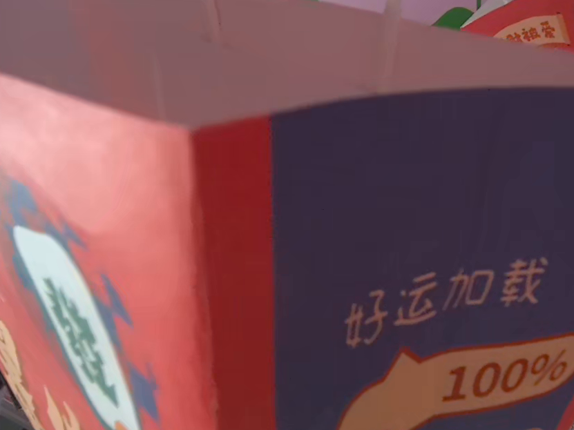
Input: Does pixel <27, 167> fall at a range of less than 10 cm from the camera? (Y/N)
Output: Y
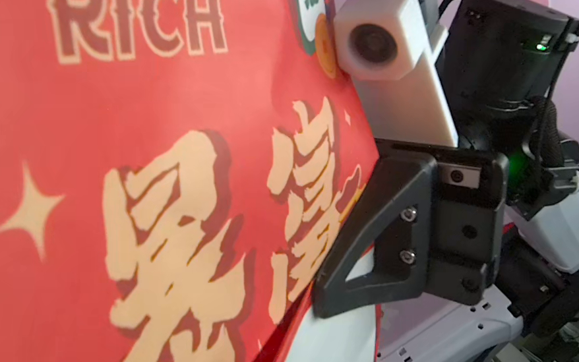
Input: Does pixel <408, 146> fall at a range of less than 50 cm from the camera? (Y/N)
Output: Y
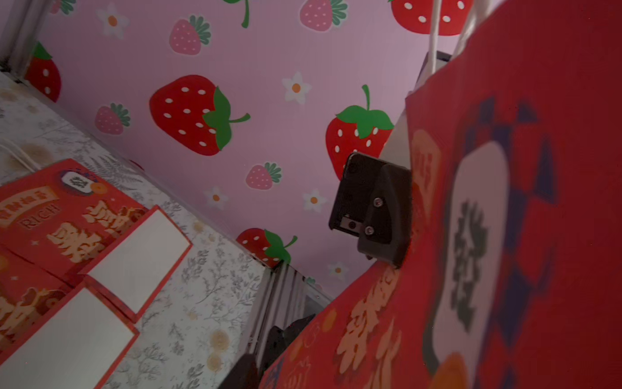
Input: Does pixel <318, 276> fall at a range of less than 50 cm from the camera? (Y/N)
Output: N
